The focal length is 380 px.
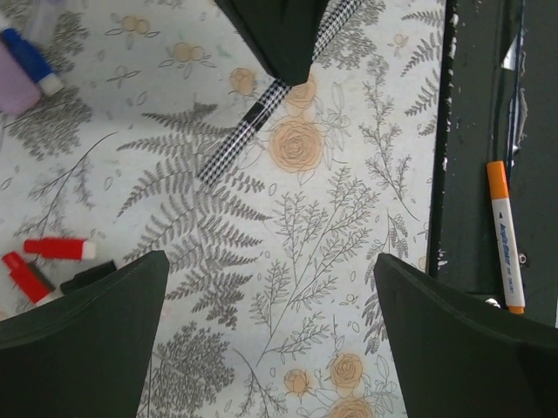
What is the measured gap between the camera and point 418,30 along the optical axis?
0.949 feet

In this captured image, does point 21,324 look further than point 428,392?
No

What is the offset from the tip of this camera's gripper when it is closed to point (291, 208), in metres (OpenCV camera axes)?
(0.012, -0.021, 0.121)

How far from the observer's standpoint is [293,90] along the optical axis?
0.268 meters

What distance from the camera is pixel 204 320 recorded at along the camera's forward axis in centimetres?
25.8

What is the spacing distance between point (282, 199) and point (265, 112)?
103mm

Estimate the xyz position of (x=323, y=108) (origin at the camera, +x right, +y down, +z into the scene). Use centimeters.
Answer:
(3.3, -7.3, 27.4)

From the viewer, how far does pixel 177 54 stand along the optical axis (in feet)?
0.819

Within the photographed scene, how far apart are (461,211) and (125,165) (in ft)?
0.839

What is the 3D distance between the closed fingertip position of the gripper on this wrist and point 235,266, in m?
0.118

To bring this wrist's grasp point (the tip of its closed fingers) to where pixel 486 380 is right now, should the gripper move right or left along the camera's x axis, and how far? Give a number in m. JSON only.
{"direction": "right", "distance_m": 0.043}

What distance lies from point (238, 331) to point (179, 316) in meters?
0.043

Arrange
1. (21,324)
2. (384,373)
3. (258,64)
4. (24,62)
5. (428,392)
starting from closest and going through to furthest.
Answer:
(21,324) < (428,392) < (24,62) < (258,64) < (384,373)

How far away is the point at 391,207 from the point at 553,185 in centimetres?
15.3

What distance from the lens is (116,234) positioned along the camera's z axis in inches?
9.60

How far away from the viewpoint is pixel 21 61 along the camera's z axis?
219mm

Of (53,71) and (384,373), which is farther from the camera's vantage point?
(384,373)

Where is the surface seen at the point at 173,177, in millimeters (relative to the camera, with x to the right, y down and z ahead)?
(-71, -21, 251)

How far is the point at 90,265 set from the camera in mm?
240

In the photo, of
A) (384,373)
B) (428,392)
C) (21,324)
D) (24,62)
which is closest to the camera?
(21,324)

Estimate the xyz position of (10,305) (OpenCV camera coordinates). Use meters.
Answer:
(-0.168, 0.060, 0.231)

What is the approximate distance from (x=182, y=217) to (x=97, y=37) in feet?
0.416

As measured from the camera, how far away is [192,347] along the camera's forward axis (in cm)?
25.7

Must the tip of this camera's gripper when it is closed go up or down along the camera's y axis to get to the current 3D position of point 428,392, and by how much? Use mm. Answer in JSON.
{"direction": "down", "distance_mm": 29}

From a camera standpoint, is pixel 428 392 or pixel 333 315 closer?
pixel 428 392

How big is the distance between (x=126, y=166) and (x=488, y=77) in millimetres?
288

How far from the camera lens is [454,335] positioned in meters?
0.085
